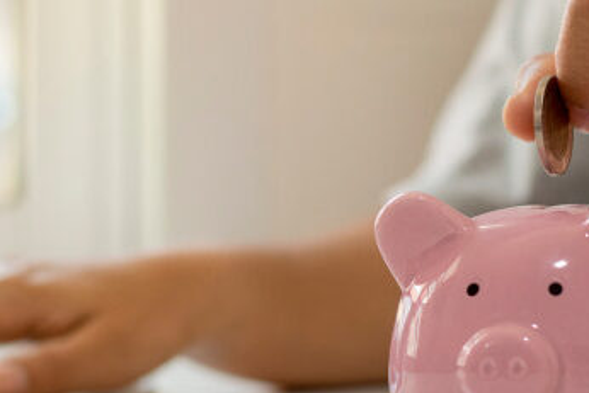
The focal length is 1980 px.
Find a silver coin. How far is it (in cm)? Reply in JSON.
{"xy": [552, 128], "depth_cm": 50.7}
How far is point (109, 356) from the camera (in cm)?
73.9
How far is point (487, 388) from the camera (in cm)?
47.3
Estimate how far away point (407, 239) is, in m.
0.502
